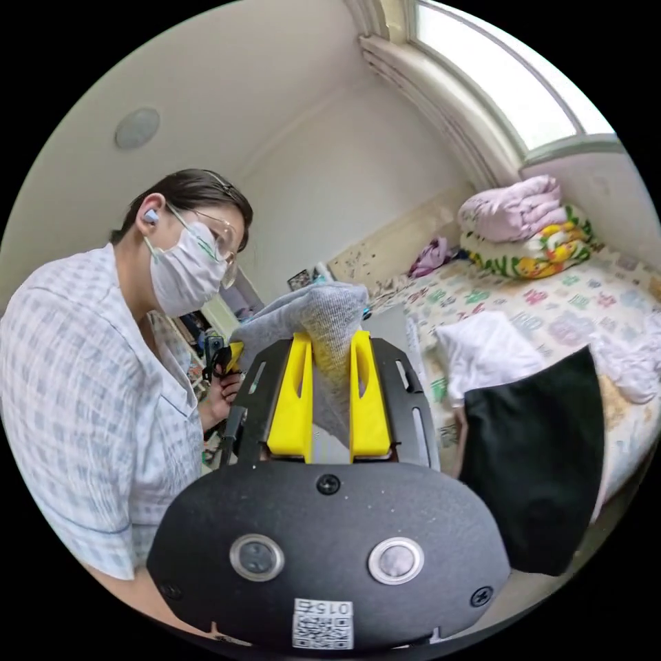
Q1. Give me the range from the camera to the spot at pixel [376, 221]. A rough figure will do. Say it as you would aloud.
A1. one hundred eighty-two centimetres

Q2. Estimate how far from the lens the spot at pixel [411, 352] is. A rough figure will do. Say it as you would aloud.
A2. eighty-one centimetres

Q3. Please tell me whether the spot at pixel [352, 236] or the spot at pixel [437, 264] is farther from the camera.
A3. the spot at pixel [352, 236]

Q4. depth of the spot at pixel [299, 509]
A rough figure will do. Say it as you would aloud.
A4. four centimetres

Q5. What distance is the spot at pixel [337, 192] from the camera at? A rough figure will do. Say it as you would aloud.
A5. one hundred seventy-eight centimetres

